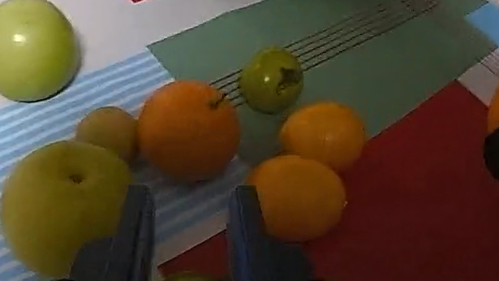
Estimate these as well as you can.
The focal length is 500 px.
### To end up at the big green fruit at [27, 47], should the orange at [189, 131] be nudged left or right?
left

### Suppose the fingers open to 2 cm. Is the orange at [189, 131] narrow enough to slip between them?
no

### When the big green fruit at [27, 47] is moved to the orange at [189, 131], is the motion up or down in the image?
down

